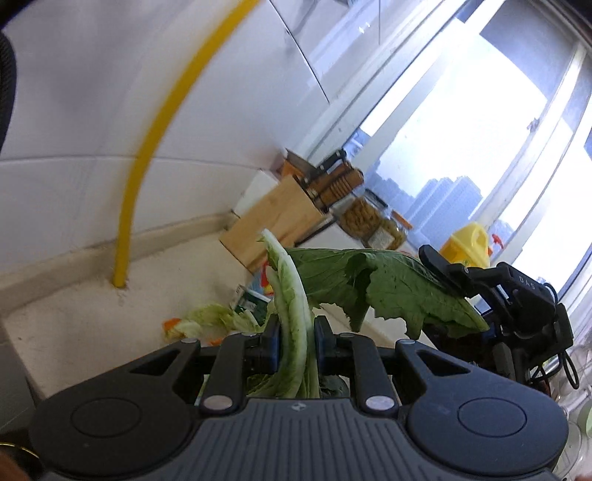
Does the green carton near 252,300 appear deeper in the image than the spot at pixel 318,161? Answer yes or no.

No.

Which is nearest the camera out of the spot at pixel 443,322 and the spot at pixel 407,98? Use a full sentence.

Between the spot at pixel 407,98 and the spot at pixel 443,322, the nearer to the camera turns out to be the spot at pixel 443,322.

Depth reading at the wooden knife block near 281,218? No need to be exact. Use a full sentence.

In this image, the depth of the wooden knife block near 281,218 is roughly 21 inches.

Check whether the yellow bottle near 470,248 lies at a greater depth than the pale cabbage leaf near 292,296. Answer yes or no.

Yes.

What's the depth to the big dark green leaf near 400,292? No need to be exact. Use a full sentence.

From the viewpoint of this photo, the big dark green leaf near 400,292 is 7 inches away.

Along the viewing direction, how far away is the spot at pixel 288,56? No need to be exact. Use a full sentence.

The spot at pixel 288,56 appears at a camera distance of 14 inches.

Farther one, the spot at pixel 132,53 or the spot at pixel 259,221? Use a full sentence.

Comparing how far the spot at pixel 132,53 and the spot at pixel 259,221 are from the camera, the farther is the spot at pixel 259,221.

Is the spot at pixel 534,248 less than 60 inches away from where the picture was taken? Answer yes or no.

Yes.

